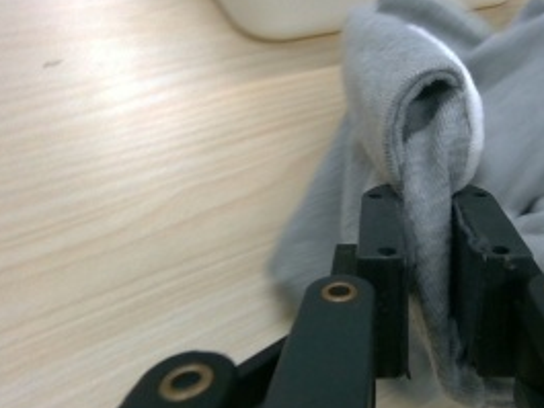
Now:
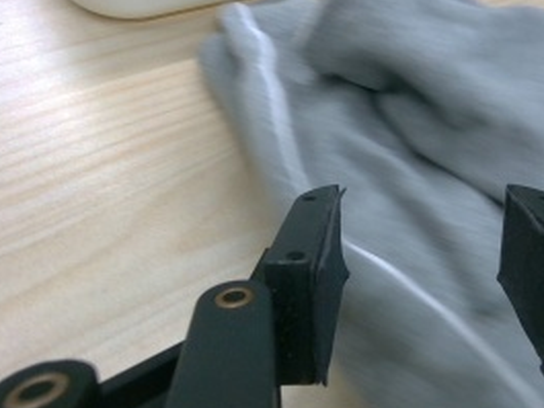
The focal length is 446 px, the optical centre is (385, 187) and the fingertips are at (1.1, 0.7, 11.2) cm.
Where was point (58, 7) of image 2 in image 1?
[225, 32]
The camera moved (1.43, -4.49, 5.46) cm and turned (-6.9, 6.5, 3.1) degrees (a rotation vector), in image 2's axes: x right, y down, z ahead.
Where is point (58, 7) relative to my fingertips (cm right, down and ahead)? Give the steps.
In image 1: (225, 32)
Lens distortion: small
With the camera's turn undone = (225, 32) rotated by (6.9, -6.5, -3.1) degrees = (144, -30)
Parallax in x = 144 - 58 = 86 px
Pixels from centre = 144 - 385 = -241 px
Depth = (focal length * move right - pixels from centre * move ahead) / parallax = (446 * 1.43 - (-241) * 5.46) / 86 = (637.78 - (-1315.86)) / 86 = 1953.64 / 86 = 22.7 cm
Right of the camera: about -16.8 cm
Down from the camera: about -9.4 cm
Offset = (right, down, depth) - fingertips = (-16.8, -9.4, 22.7) - (1.1, 0.7, 11.2) = (-17.9, -10.1, 11.5) cm
Between the fingers? no
